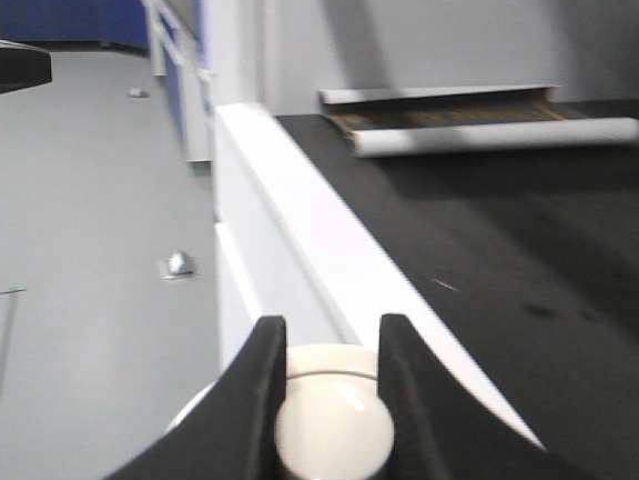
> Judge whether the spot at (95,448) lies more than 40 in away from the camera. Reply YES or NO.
YES.
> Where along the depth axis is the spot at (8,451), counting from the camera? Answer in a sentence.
The spot at (8,451) appears at a camera distance of 127.8 cm.
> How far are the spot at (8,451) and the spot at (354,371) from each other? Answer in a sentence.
In the real scene, the spot at (8,451) and the spot at (354,371) are separated by 143.7 cm, point to point.
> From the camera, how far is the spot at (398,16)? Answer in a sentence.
From the lens, the spot at (398,16) is about 80.5 cm away.
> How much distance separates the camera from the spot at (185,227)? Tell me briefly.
The spot at (185,227) sits 219.1 cm from the camera.
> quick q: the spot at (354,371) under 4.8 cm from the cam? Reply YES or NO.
NO.
